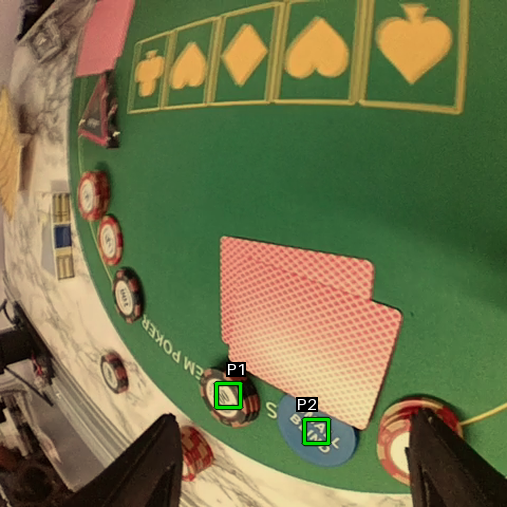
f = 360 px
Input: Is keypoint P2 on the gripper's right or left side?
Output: right
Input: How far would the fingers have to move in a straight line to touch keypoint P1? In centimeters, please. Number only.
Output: 11.8
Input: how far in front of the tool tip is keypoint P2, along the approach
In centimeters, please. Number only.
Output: 5.4
